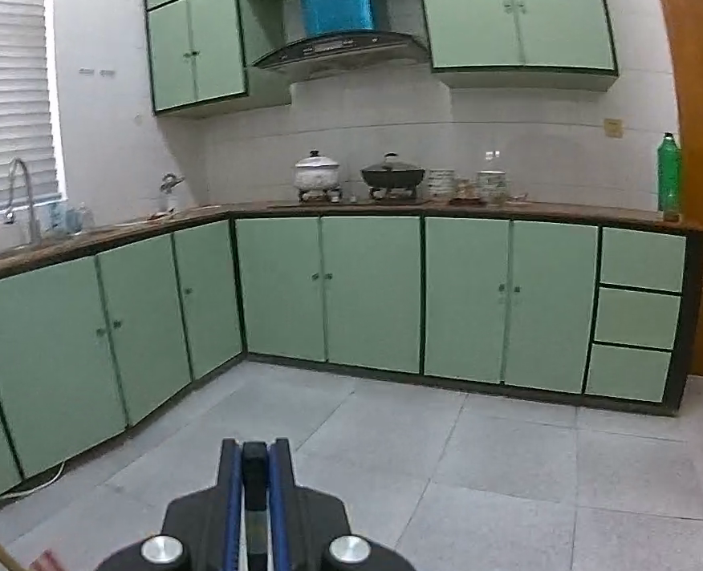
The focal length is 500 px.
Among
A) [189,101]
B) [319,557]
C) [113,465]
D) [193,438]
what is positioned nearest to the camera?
[319,557]

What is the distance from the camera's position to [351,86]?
243.0 centimetres

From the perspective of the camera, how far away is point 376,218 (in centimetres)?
203.4

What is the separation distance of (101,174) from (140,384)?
109.7 cm

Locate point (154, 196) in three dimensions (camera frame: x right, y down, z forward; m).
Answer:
(-1.041, -0.501, 2.473)

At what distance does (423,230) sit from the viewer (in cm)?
196.7

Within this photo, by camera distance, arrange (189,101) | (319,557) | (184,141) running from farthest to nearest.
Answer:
(184,141) → (189,101) → (319,557)

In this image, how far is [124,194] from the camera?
7.466 feet

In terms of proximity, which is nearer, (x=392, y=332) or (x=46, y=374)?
(x=46, y=374)

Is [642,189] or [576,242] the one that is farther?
[642,189]

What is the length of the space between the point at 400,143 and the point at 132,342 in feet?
5.199

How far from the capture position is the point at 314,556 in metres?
0.078

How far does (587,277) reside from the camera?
1745 millimetres

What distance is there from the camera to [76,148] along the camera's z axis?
6.536 feet

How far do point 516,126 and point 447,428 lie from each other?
1417 millimetres

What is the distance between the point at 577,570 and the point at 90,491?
4.892ft

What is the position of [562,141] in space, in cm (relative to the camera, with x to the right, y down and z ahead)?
(102.3, -68.7, 211.8)

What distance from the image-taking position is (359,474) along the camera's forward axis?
150.8 cm

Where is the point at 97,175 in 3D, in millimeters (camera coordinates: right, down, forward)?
(-1201, -565, 2116)

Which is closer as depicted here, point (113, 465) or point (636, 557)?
point (636, 557)

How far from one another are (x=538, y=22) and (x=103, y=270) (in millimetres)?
1901

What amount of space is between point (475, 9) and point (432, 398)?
1610 millimetres

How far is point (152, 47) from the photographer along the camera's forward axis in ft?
7.603
